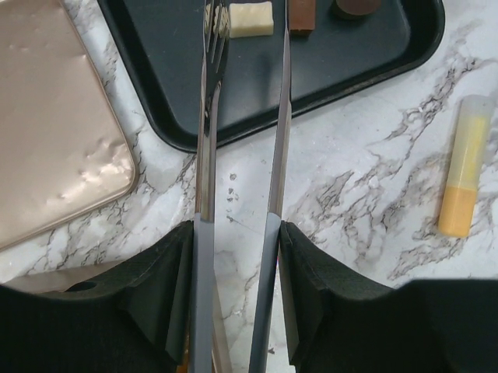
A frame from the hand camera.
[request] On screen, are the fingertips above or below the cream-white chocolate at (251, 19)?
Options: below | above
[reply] below
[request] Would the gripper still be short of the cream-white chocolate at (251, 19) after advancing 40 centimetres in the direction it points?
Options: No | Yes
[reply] No
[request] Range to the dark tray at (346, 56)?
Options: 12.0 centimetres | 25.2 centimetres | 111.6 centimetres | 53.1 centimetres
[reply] 25.2 centimetres
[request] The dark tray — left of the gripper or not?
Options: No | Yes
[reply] No
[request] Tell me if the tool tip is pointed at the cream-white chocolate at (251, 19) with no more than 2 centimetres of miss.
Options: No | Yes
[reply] No
